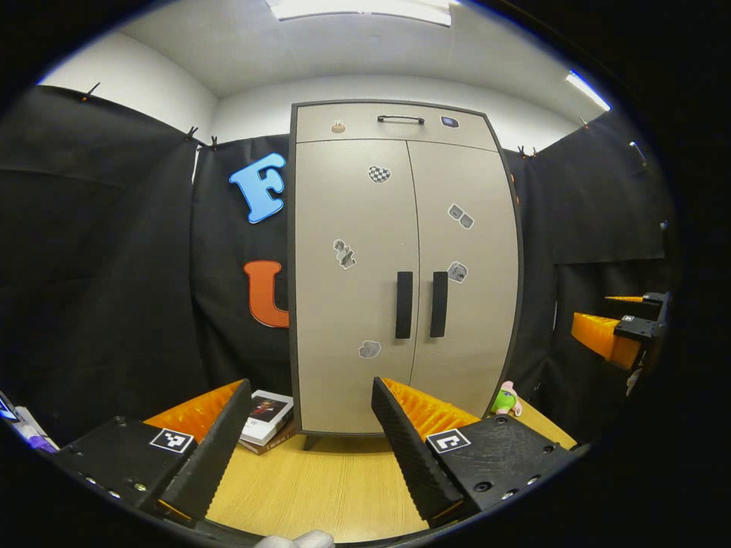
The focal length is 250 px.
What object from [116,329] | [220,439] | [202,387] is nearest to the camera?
[220,439]

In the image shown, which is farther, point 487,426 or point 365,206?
point 365,206

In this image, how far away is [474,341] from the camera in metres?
0.52

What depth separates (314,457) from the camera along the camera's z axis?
52.2 cm

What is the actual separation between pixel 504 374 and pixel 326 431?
494mm

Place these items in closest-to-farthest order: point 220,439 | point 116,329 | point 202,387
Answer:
1. point 220,439
2. point 116,329
3. point 202,387

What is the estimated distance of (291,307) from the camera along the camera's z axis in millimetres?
483

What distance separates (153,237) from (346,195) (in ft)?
2.49

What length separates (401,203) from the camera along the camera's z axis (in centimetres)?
49.1

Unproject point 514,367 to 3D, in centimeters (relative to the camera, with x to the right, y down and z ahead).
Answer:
(73.1, 48.2, 92.0)

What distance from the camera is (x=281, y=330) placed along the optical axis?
98.4 cm

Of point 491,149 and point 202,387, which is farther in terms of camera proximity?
point 202,387

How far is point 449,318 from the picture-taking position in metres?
0.51

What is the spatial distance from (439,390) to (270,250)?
0.87 metres

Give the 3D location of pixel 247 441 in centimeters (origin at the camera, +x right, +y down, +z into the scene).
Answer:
(-32.1, 57.8, 50.4)

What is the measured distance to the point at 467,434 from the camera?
0.07 metres

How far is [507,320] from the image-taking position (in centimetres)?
50.4

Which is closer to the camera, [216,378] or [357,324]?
[357,324]

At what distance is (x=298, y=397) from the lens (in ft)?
1.66

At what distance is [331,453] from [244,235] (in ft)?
3.36

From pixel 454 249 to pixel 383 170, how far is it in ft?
0.80

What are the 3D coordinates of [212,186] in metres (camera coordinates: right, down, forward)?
(-0.709, -0.492, 0.925)

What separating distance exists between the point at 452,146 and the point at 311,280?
501mm
